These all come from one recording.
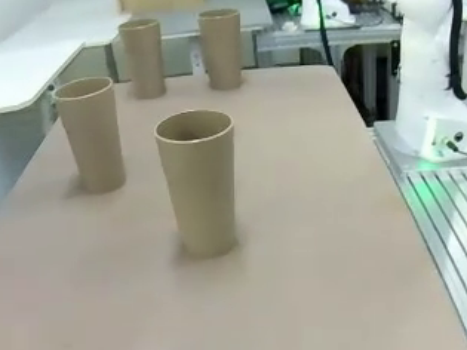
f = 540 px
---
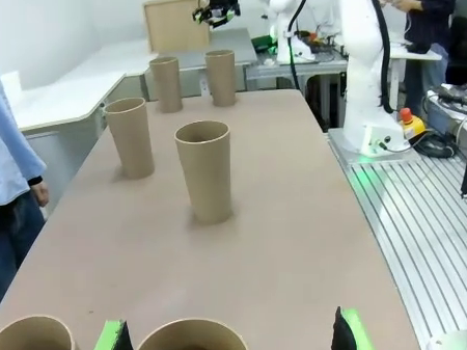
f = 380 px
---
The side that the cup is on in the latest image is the left.
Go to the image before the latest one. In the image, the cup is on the left.
